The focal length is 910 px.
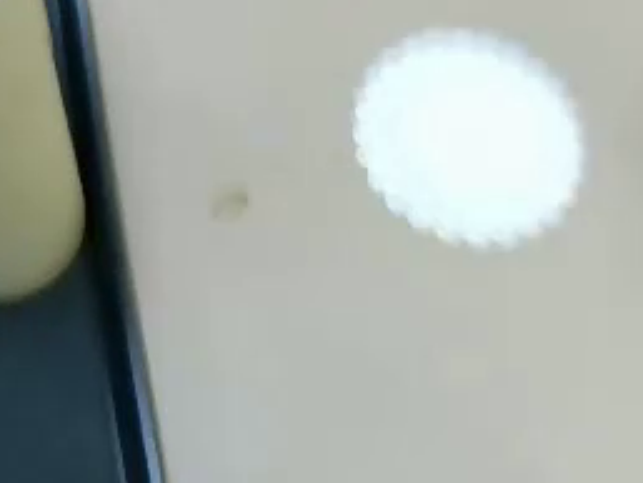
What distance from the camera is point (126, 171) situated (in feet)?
1.206

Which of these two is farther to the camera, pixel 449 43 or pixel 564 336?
pixel 449 43

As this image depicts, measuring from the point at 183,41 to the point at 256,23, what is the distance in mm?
34

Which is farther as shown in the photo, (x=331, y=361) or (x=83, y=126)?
(x=83, y=126)

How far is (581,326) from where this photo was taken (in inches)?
13.85

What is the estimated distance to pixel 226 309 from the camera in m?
0.344

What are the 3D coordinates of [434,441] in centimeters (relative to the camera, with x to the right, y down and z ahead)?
(4.2, 7.3, 32.7)

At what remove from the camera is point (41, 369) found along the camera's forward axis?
1.066 ft

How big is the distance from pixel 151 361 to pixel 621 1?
11.34 inches

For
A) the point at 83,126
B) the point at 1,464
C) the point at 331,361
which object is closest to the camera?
the point at 1,464

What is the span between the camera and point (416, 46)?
0.405 meters

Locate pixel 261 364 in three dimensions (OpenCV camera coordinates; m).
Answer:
(-0.022, 0.045, 0.335)

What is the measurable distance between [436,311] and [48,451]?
0.156 m

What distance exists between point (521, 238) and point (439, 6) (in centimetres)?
12.3

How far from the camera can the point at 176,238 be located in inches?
14.00

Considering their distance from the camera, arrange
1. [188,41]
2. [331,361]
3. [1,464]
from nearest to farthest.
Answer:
[1,464] < [331,361] < [188,41]

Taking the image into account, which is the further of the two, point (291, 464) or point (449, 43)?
point (449, 43)

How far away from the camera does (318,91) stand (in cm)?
39.0

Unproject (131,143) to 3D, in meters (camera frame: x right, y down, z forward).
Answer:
(-0.079, -0.042, 0.374)

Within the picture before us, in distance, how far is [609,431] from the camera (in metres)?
0.334

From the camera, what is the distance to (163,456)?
0.317 metres

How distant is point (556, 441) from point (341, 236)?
0.116m

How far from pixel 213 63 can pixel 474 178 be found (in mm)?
123
